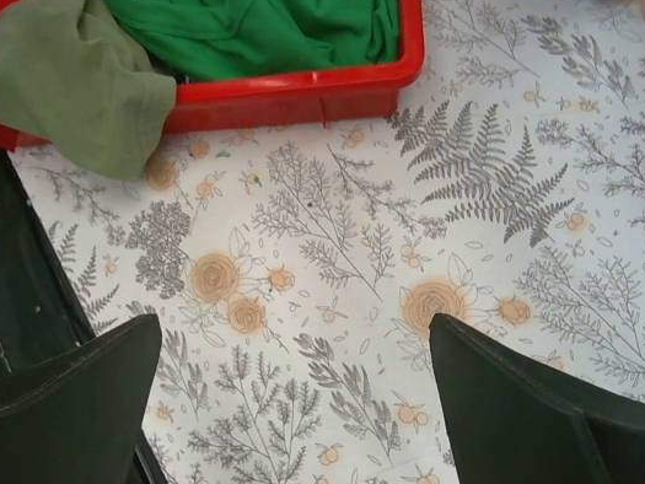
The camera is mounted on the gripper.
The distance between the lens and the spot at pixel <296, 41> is 349 millimeters.
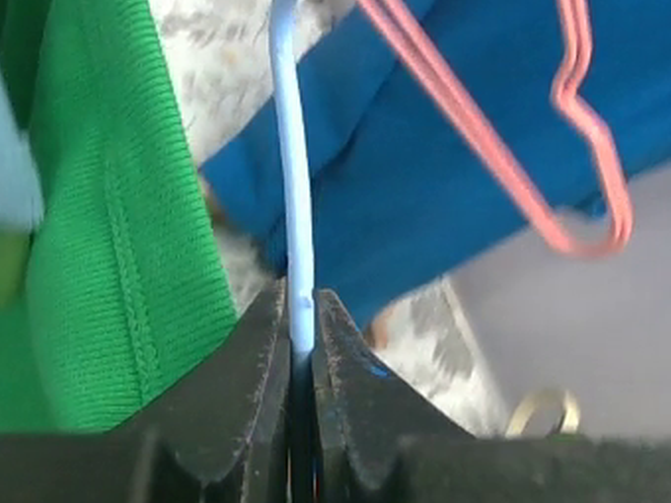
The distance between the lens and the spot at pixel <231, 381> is 97 millimeters.
